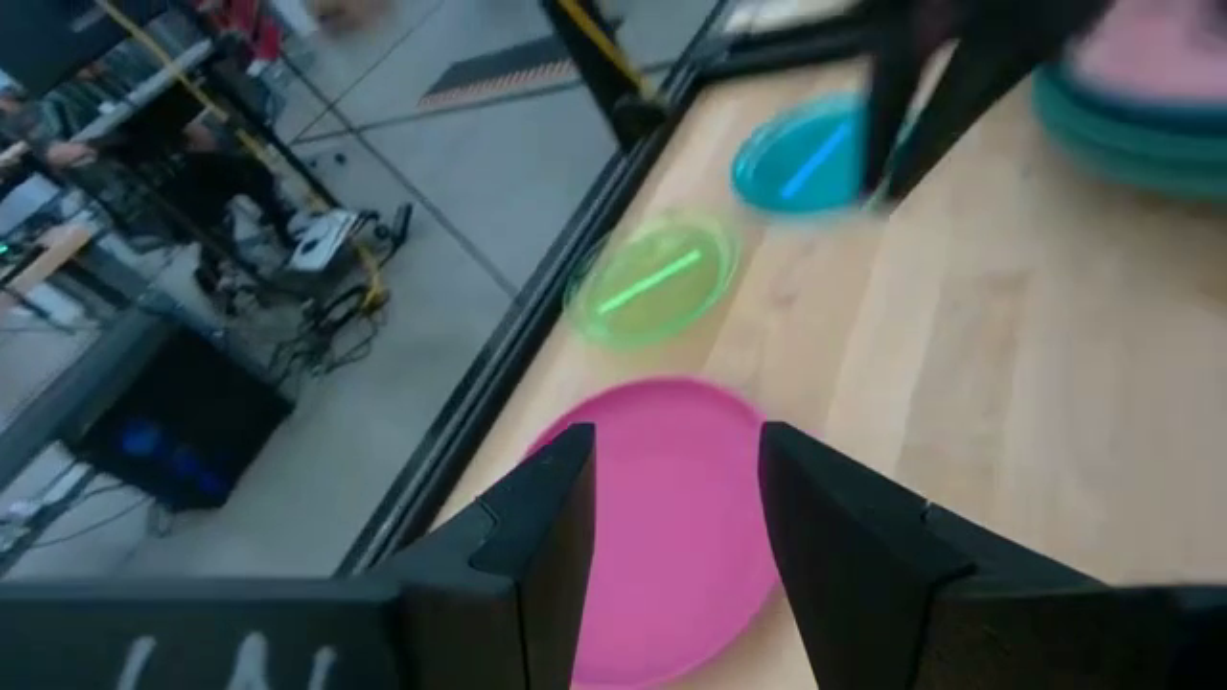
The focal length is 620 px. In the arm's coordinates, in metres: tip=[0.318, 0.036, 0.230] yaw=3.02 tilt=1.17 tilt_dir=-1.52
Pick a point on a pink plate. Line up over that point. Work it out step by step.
Pink plate: pixel (683, 577)
Spot straight below the gripper: below the picture
Offset right in the picture ≈ -0.072 m
Offset up in the picture ≈ 0.093 m
Picture right, in the arm's axes = (cos(yaw), sin(yaw)) = (cos(3.02), sin(3.02)) = (-0.993, 0.121)
Picture up, in the arm's axes = (-sin(yaw), cos(yaw)) = (-0.121, -0.993)
Move = offset right × picture right + offset up × picture up = -0.072 × (-0.993, 0.121) + 0.093 × (-0.121, -0.993) = (0.060, -0.101) m
New position = tip + move = (0.318, 0.036) + (0.060, -0.101) = (0.378, -0.065) m
Length of the move = √(0.060² + (-0.101)²) = 0.117 m
Lined up to begin with (within 0.02 m)? 0.117 ≥ 0.02, so no
